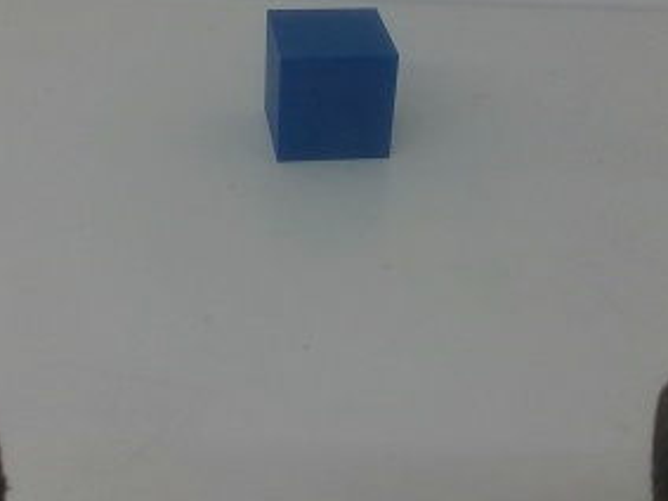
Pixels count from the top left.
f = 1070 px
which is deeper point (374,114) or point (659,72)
point (659,72)

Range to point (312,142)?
0.469 m

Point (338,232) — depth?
0.432 m

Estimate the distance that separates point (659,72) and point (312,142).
0.210 m

